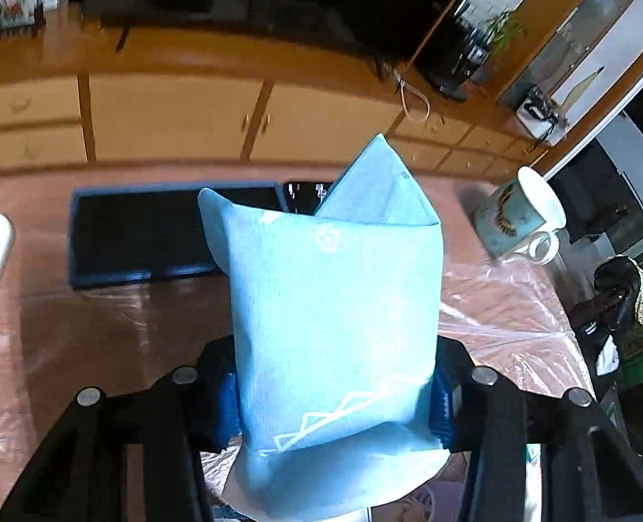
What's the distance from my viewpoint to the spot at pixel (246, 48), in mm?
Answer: I'd estimate 892 millimeters.
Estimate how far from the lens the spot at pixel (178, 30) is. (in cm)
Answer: The camera is 81.5 centimeters from the spot at pixel (178, 30).
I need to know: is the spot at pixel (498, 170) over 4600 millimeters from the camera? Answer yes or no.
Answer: No
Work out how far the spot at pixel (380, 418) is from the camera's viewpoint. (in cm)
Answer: It's roughly 8.0 centimeters from the lens.
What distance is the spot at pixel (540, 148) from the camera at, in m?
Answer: 1.820 meters from the camera.
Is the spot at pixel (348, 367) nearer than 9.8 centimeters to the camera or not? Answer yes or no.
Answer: Yes
